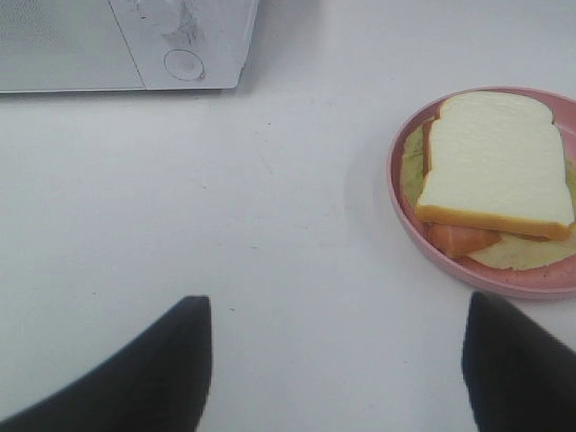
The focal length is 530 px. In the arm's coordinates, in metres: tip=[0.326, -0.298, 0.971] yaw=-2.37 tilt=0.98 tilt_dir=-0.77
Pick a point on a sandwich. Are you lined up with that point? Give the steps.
Sandwich: pixel (496, 191)
Going straight down, the gripper lands: below the picture
Error right in the picture ≈ 0.110 m
Error up in the picture ≈ 0.179 m
Picture right, in the arm's axes = (cos(yaw), sin(yaw)) = (cos(-2.37), sin(-2.37)) = (-0.717, -0.697)
Picture up, in the arm's axes = (-sin(yaw), cos(yaw)) = (0.697, -0.717)
Move = error right × picture right + error up × picture up = 0.110 × (-0.717, -0.697) + 0.179 × (0.697, -0.717) = (0.046, -0.205) m
Goal = tip + move = (0.326, -0.298) + (0.046, -0.205) = (0.372, -0.503) m
Distance to move = √(0.046² + (-0.205)²) = 0.210 m
Lined up (within 0.02 m)? 0.210 ≥ 0.02, so no
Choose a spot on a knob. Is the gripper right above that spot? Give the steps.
Knob: pixel (160, 4)
Going straight down, the gripper lands: below the picture
Error right in the picture ≈ -0.145 m
Error up in the picture ≈ 0.338 m
Picture right, in the arm's axes = (cos(yaw), sin(yaw)) = (cos(-2.37), sin(-2.37)) = (-0.717, -0.697)
Picture up, in the arm's axes = (-sin(yaw), cos(yaw)) = (0.697, -0.717)
Move = error right × picture right + error up × picture up = -0.145 × (-0.717, -0.697) + 0.338 × (0.697, -0.717) = (0.340, -0.141) m
Goal = tip + move = (0.326, -0.298) + (0.340, -0.141) = (0.666, -0.439) m
Distance to move = √(0.340² + (-0.141)²) = 0.368 m
Lined up (within 0.02 m)? 0.368 ≥ 0.02, so no
